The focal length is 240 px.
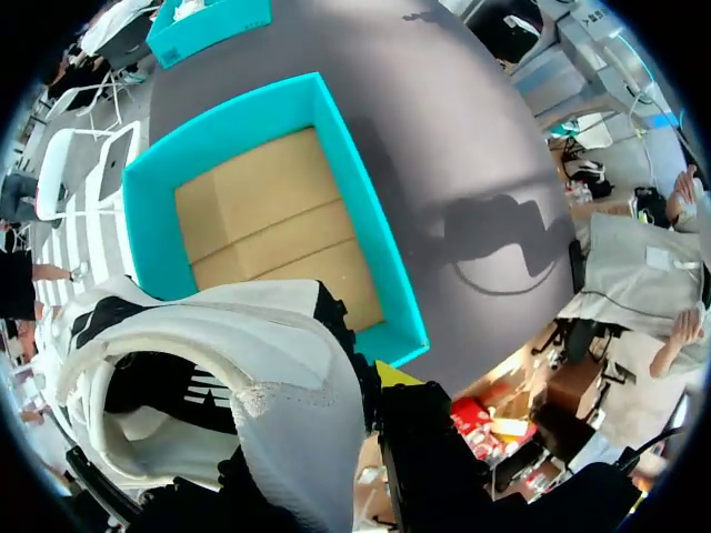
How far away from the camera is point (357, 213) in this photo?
31.4 cm

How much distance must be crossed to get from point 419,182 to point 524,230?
0.29 metres

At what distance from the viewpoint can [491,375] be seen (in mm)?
1338

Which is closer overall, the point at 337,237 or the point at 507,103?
the point at 337,237

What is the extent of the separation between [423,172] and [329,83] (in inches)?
10.19

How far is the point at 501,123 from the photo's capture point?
1.348 ft

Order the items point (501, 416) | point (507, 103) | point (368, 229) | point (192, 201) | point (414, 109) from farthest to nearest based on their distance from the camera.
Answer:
point (501, 416) > point (507, 103) > point (414, 109) > point (192, 201) > point (368, 229)

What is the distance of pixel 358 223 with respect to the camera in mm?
332

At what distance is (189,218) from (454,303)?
502 mm

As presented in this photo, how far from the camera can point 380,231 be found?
9.77 inches

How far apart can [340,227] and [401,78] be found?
36.6cm

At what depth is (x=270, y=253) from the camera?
0.35 meters

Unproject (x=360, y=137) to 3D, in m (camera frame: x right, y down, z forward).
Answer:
(0.012, -0.237, 0.366)

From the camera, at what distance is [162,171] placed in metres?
0.25

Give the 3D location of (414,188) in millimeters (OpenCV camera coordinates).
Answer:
(107, -147, 385)

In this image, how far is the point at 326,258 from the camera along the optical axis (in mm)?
365

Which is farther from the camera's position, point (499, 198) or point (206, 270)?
point (499, 198)
